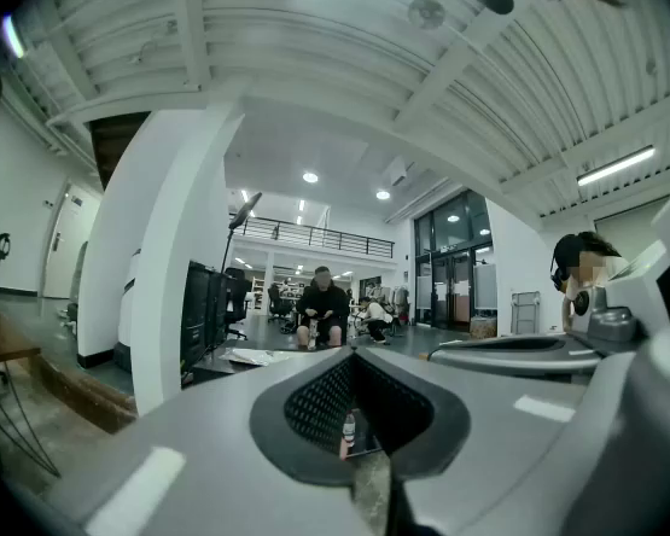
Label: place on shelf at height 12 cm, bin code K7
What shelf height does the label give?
12 cm
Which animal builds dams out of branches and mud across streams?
Beavers build dams out of branches and mud.
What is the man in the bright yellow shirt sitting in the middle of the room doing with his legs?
His shirt is black, and he's sitting with knees bent.
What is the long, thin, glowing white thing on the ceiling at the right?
A strip light.
Checking: how far is the person at (321, 306) from the surface at (482, 249)? No need to be exact.
5.0 metres
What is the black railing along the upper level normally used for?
It keeps people from falling off the edge of the upper floor.
